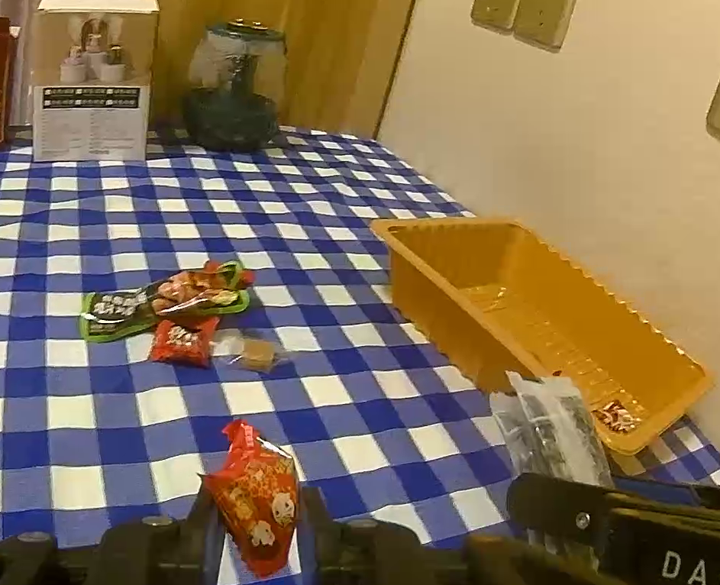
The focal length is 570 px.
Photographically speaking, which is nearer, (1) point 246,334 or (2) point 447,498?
(2) point 447,498

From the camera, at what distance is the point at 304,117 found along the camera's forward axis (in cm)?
85.5

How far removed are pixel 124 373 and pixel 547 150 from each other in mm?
535

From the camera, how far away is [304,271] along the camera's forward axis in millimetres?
496

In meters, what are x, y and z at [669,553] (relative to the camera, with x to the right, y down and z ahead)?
(0.072, 0.055, 0.105)

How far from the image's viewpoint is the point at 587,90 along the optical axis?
585mm

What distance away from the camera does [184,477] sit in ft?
0.907

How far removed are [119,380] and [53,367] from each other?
4.4 centimetres

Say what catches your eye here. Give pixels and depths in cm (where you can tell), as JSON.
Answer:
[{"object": "small red packet", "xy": [182, 342], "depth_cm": 34.7}, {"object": "glass jar", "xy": [236, 85]}, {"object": "wall", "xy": [621, 142], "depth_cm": 55.5}, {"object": "clear-wrapped sweet", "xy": [253, 354]}, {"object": "green-edged packet", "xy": [155, 300], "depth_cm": 35.7}, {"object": "white box", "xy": [95, 79], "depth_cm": 54.3}]

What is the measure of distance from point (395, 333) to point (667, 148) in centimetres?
34.4

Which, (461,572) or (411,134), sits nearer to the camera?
(461,572)

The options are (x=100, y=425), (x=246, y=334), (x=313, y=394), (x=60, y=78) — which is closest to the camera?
(x=100, y=425)

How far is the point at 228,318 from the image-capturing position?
1.340 feet

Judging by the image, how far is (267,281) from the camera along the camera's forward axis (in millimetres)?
467

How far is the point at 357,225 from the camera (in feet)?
2.022

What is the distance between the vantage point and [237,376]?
357 millimetres

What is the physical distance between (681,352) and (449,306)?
0.746 feet

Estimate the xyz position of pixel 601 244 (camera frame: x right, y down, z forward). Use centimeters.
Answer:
(26.6, -5.8, 58.7)
